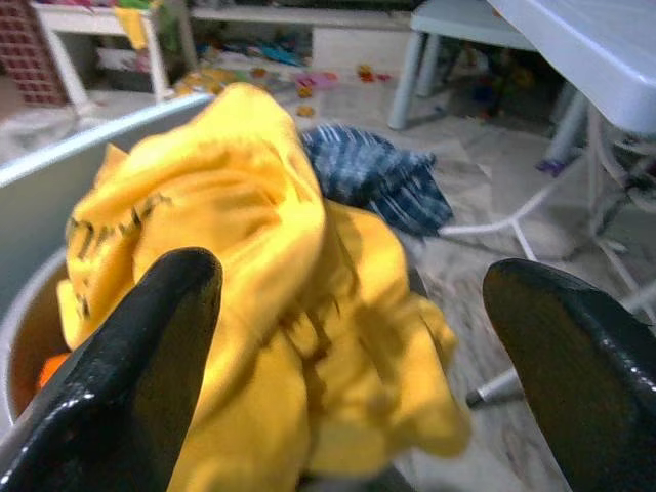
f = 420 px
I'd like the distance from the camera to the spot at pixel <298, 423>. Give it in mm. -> 197 mm
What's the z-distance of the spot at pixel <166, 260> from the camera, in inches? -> 3.5 in
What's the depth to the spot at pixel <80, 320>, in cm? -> 23.5 cm
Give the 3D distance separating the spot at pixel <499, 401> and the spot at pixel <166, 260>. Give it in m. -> 0.945 m
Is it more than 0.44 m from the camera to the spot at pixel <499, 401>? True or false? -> True
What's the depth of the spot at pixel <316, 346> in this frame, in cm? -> 21.9 cm
